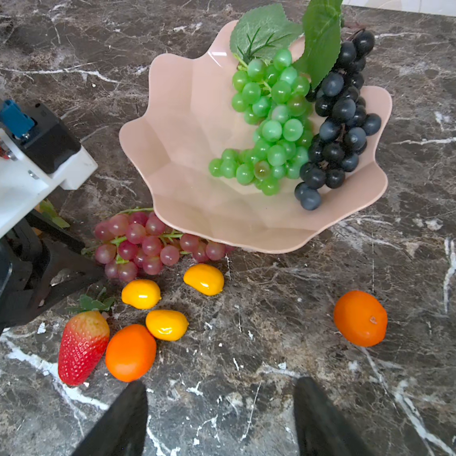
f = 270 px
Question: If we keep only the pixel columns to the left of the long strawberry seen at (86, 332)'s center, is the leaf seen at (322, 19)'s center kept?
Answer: no

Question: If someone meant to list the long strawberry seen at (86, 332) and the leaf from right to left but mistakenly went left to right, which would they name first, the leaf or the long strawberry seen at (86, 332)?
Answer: the long strawberry

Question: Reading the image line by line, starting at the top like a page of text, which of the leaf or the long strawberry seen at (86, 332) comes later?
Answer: the long strawberry

